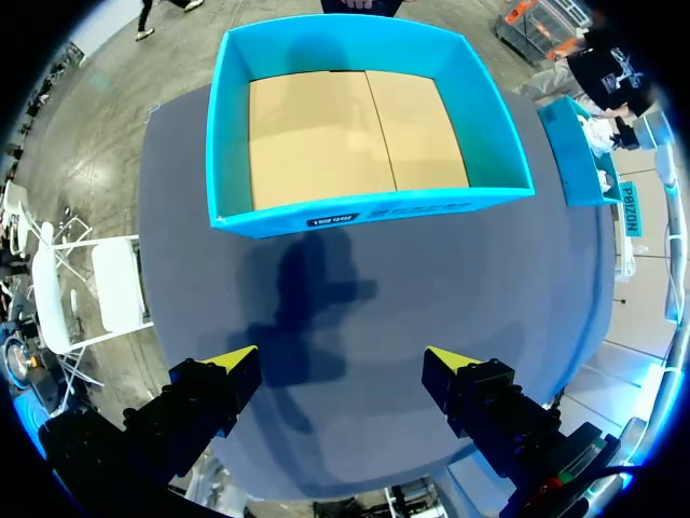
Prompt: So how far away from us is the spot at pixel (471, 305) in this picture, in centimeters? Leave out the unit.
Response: 35.5

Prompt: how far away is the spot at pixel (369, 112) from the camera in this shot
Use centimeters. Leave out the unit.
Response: 31.3

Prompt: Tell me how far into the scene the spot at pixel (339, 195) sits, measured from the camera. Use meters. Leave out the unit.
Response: 0.316

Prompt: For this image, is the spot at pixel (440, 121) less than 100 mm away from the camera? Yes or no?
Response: No

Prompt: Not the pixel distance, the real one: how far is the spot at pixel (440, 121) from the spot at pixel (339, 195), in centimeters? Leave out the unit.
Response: 24.4

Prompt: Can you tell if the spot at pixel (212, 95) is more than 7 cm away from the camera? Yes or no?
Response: Yes

